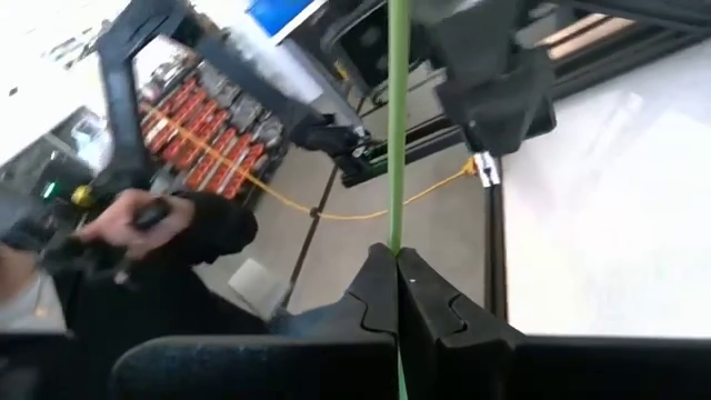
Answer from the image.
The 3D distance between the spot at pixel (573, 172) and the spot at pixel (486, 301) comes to 16.0 cm.
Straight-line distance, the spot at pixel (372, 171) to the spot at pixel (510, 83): 44.8 cm.
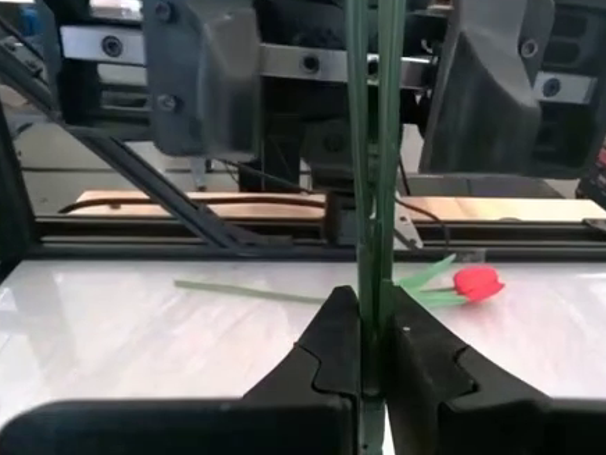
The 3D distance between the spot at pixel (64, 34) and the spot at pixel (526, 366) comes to 40.6 cm.
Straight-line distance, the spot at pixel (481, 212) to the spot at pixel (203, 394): 44.7 cm.
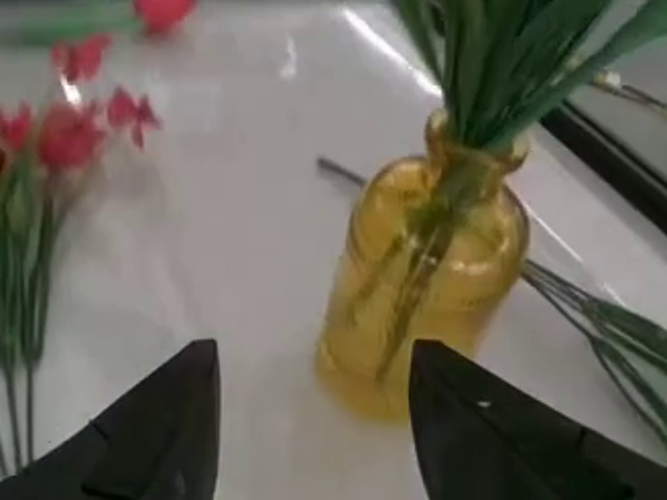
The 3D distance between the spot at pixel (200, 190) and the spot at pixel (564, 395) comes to 21.9 cm.
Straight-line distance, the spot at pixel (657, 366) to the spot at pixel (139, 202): 28.0 cm.
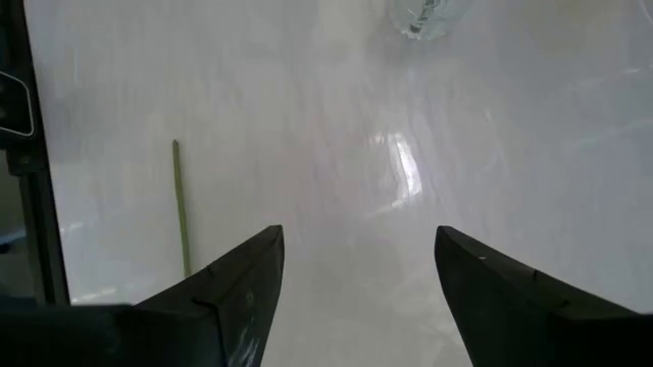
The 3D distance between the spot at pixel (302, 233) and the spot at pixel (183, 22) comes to 18.7 cm.
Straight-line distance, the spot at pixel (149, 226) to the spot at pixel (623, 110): 36.6 cm.
